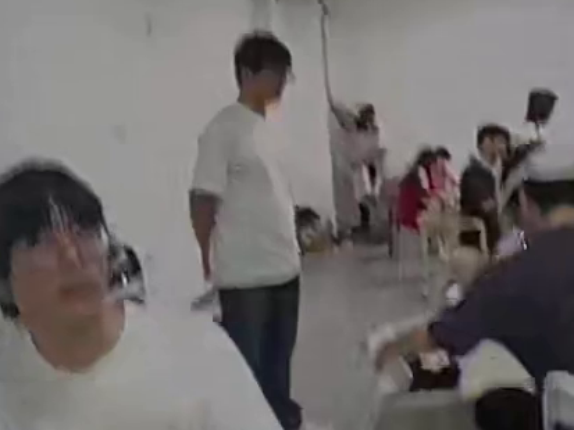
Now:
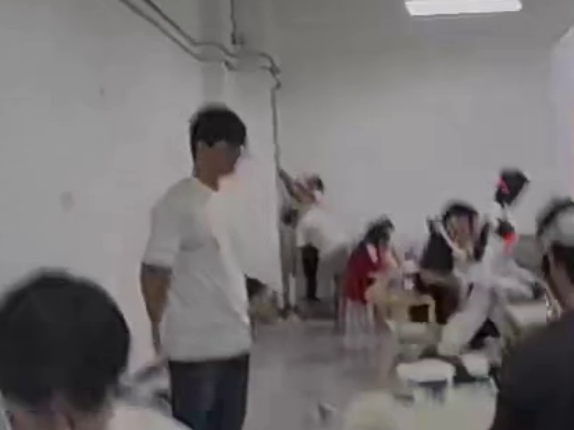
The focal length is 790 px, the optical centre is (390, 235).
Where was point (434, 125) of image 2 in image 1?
[484, 49]
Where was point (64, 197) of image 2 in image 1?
[115, 130]
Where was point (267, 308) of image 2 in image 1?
[320, 236]
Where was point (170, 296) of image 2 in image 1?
[219, 223]
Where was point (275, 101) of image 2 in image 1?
[324, 29]
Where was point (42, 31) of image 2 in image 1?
out of view
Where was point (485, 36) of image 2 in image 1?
out of view
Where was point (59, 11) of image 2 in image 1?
out of view
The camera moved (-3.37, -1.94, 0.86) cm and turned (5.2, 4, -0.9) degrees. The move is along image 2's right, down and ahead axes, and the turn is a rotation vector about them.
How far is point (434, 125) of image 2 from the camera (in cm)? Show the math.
In image 1: (484, 49)
Lens distortion: small
With the camera's turn undone = (484, 49) rotated by (-5.2, -4, 0.9) degrees = (430, 125)
Parallax in x = 430 - 434 = -4 px, too small to triangulate
Depth ~ 892.2 cm
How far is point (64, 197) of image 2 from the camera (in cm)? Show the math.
In image 1: (115, 130)
Lens distortion: too large to triangulate
Depth ~ 481.8 cm
